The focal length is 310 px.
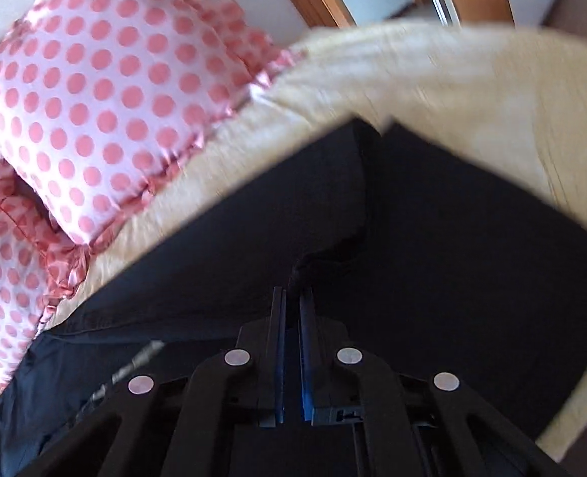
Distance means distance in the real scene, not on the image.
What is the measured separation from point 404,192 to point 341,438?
120 millimetres

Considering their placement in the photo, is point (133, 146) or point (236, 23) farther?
point (236, 23)

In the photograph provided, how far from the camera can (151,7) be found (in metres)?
0.279

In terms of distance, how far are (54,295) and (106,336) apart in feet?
0.782

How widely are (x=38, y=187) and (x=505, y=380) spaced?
0.526 metres

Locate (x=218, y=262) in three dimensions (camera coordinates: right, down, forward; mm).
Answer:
(-49, 16, 200)

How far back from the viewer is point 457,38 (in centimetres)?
20.2

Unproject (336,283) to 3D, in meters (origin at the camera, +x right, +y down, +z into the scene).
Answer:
(0.020, 0.021, 0.145)

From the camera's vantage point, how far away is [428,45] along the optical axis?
0.221 m

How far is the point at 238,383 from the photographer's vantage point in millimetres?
73

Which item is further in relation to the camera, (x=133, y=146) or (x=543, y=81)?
(x=133, y=146)

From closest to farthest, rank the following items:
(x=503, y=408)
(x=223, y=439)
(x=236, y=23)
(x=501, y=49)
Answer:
1. (x=223, y=439)
2. (x=503, y=408)
3. (x=501, y=49)
4. (x=236, y=23)

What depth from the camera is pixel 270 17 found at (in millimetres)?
483

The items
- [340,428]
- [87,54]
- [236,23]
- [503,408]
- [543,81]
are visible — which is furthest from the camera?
[236,23]

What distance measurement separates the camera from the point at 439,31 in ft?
0.716

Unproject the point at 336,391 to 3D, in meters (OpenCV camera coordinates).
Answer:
(0.010, 0.037, 0.068)

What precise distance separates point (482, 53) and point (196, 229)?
26.8 cm

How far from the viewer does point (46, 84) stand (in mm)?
263

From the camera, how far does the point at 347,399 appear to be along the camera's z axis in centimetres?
6.6

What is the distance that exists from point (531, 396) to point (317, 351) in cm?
8.3

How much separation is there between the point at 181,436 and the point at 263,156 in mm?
239

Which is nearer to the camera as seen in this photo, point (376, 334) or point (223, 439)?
point (223, 439)

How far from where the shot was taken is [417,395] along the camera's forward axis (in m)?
0.068
